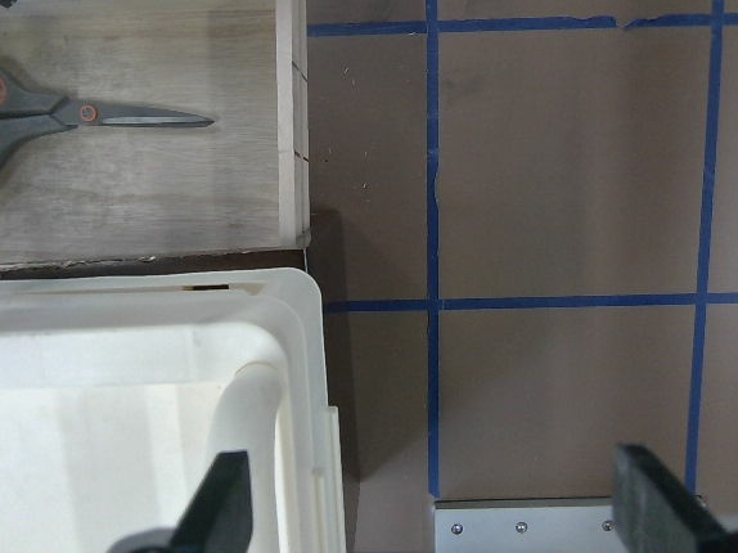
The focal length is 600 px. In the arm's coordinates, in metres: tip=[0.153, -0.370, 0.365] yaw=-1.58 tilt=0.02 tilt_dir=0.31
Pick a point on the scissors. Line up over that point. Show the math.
Scissors: at (10, 115)
Going straight down, the gripper lands at: (403, 276)
Gap right in the picture ≈ -0.256 m
Gap up in the picture ≈ 0.130 m
Picture right, in the arm's axes = (cos(yaw), sin(yaw)) = (cos(-1.58), sin(-1.58)) = (-0.009, -1.000)
Picture up, in the arm's axes = (-sin(yaw), cos(yaw)) = (1.000, -0.009)
Move = gap right × picture right + gap up × picture up = -0.256 × (-0.009, -1.000) + 0.130 × (1.000, -0.009) = (0.132, 0.255) m
New position = tip + move = (0.153, -0.370) + (0.132, 0.255) = (0.285, -0.115) m
Distance to move = √(0.132² + 0.255²) = 0.287 m
Lined up already (within 0.02 m)? 0.287 ≥ 0.02, so no
